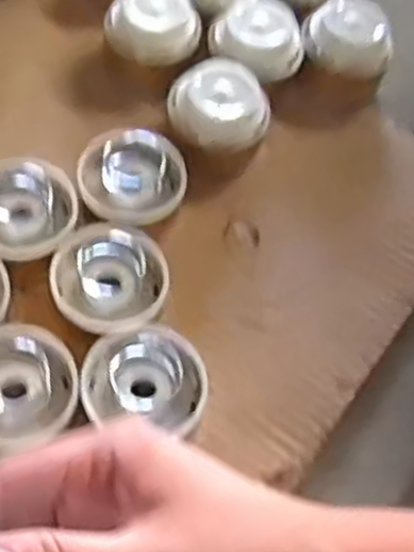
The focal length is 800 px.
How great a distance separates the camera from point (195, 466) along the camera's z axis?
11.04 inches

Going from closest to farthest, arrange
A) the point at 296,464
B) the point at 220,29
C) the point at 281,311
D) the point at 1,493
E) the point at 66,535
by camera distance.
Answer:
1. the point at 66,535
2. the point at 1,493
3. the point at 296,464
4. the point at 281,311
5. the point at 220,29

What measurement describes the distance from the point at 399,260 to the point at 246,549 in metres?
0.303

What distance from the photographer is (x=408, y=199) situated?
1.820 feet

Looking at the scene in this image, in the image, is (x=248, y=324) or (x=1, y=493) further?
(x=248, y=324)

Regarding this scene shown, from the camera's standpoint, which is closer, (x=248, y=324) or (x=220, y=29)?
(x=248, y=324)

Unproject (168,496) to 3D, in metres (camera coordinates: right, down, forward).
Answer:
(-0.013, 0.074, 0.268)

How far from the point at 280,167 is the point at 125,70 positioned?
0.132 m

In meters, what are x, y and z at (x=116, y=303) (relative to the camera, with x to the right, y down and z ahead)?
(-0.053, 0.016, 0.468)

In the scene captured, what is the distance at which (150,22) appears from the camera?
0.547 m

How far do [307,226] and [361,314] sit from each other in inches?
2.80

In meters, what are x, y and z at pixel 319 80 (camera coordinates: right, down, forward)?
(0.081, -0.140, 0.585)

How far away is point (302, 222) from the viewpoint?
1.767ft

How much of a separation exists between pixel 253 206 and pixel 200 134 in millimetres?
59

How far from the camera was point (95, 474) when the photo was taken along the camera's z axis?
0.920 ft

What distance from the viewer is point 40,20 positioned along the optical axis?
586mm

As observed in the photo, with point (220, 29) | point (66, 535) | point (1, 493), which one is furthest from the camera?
point (220, 29)

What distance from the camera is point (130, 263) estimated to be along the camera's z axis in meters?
0.472

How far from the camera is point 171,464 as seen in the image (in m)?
0.277

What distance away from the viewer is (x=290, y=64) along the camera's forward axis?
1.858 feet

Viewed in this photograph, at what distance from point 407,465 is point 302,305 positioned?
0.366 feet

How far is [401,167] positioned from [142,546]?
0.388 m

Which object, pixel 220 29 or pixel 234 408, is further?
pixel 220 29
